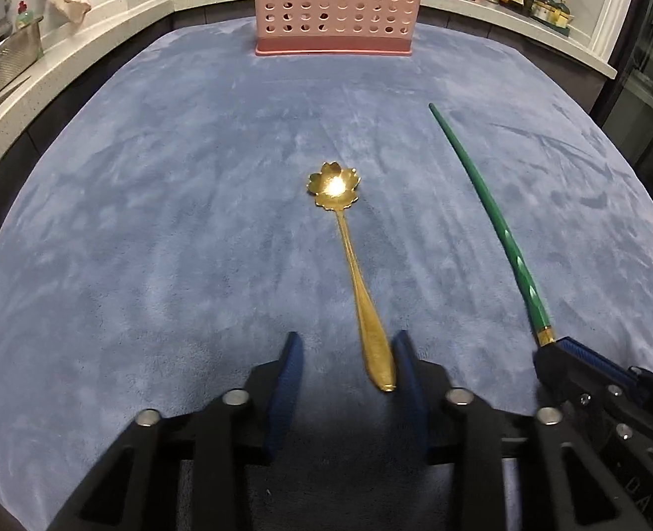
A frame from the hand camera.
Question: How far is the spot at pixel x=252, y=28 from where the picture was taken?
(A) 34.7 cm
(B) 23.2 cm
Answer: A

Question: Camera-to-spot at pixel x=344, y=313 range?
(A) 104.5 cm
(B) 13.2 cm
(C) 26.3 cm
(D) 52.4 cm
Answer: B

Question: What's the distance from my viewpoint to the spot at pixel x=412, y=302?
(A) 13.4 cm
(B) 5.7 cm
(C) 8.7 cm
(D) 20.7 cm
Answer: A

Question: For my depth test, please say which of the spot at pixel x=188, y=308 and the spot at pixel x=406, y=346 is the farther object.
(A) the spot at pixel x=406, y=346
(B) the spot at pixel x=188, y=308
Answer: B

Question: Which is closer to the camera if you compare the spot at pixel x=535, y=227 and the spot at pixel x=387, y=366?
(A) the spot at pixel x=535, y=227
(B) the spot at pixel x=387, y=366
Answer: B

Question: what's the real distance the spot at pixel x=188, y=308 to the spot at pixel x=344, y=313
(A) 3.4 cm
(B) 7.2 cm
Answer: B

